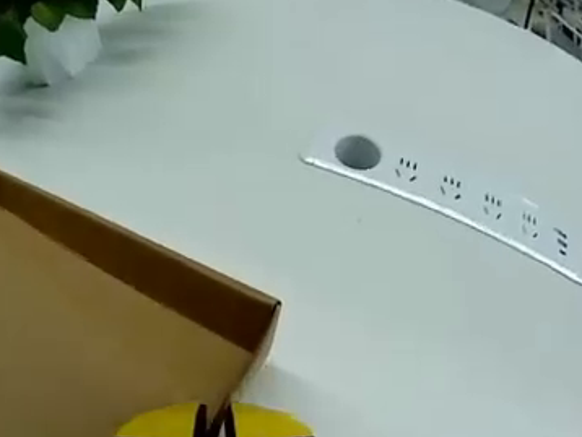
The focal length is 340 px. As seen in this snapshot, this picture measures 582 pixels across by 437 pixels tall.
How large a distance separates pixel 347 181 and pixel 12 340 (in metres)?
0.261

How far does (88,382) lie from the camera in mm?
133

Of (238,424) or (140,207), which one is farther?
(140,207)

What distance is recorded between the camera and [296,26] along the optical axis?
1.444 feet

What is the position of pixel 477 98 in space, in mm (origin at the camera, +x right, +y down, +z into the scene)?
(228, -144, 349)

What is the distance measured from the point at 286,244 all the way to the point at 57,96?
15.85 inches

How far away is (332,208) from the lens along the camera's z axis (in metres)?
0.258

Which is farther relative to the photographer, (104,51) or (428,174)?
(104,51)

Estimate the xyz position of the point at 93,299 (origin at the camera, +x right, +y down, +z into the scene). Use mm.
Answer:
(-113, 46, 170)

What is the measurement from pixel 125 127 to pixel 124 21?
369 millimetres

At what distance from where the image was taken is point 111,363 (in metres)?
0.144

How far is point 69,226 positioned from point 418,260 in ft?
0.786

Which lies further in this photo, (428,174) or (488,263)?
(428,174)

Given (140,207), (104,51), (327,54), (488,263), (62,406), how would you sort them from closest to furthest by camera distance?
(62,406)
(488,263)
(140,207)
(327,54)
(104,51)

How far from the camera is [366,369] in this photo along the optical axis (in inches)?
7.56

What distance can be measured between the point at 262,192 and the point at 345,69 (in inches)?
8.08

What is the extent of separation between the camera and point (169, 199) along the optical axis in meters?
0.267

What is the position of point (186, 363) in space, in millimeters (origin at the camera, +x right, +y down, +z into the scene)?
(-50, 72, 154)

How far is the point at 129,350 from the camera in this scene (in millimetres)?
152

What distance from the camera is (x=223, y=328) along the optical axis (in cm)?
16.7

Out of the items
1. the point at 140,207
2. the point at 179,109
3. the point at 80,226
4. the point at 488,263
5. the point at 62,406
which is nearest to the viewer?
the point at 62,406

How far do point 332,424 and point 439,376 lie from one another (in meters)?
0.075

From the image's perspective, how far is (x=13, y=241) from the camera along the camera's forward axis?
192 mm
